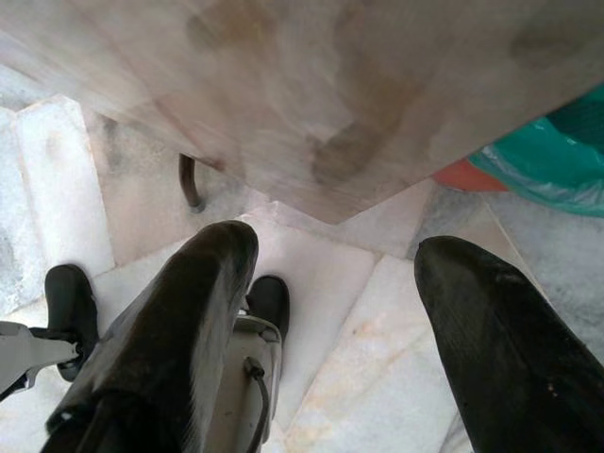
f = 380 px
[request] Determine whether pixel [356, 418] or pixel [419, 101] is closer to the camera. Reply in plain English.
[reply] Pixel [419, 101] is nearer.
[request] Between pixel [358, 205] and pixel [294, 359], what's closest to the camera? Reply in plain English.
[reply] I'd say pixel [358, 205].
[request] Give the depth of pixel [333, 241] relative to the camera. [inches] Round it. Reply in plain English.
[reply] 25 inches or so.
[request] Let me check the distance from pixel [333, 241] to pixel [358, 205]. [inches] Round it. Reply in plain English.
[reply] It's about 15 inches.
[request] Checking: how far is pixel [443, 276] from pixel [356, 418] (inches)? Round it. Reply in plain English.
[reply] Just about 25 inches.
[request] Is pixel [443, 276] in excess of 2 inches from the lens?
[reply] yes
